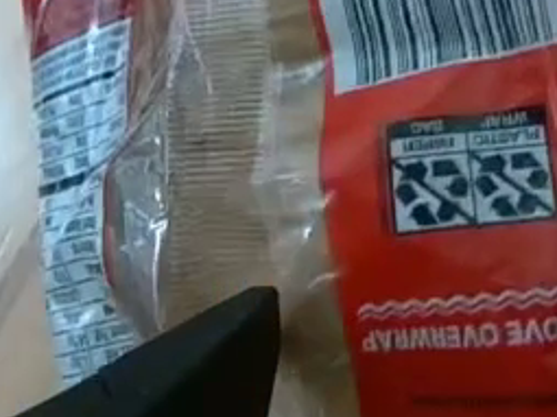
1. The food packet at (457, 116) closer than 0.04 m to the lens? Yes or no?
no
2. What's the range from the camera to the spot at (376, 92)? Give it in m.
0.100 m
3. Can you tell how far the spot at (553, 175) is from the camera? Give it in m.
0.088 m
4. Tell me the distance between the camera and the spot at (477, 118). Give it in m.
0.093 m
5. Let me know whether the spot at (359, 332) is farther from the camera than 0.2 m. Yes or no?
no
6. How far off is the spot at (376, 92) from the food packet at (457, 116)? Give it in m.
0.013 m
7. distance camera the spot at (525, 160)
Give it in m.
0.090 m
